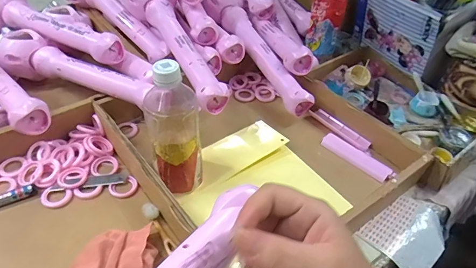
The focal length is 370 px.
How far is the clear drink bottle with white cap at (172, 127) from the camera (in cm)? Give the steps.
Opposite edges: (160, 60), (190, 192)
Physical span ≈ 17.0 cm
Span in the image = √((190 − 160)² + (192 − 60)²) = 135 px
Depth = focal length × physical span / span in the image = 370 × 17.0 / 135 = 46.6 cm
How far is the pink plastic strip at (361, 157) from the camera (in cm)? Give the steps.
Opposite edges: (324, 137), (389, 177)
Physical span ≈ 12.0 cm
Span in the image = √((389 − 324)² + (177 − 137)²) = 76 px
Depth = focal length × physical span / span in the image = 370 × 12.0 / 76 = 58.4 cm
